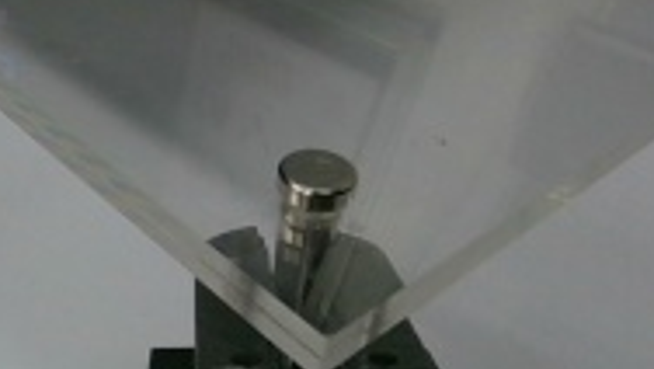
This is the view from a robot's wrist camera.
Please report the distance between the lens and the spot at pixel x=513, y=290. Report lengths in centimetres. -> It's roughly 14.9 centimetres from the lens.
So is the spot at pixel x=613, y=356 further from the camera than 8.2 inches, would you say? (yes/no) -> no
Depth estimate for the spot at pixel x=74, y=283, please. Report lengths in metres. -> About 0.151 metres.
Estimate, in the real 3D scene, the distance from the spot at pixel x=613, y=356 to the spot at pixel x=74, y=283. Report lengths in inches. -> It's about 4.1 inches.
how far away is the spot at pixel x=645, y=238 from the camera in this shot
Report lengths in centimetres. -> Approximately 15.7 centimetres.
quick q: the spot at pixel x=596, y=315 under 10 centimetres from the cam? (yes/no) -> no
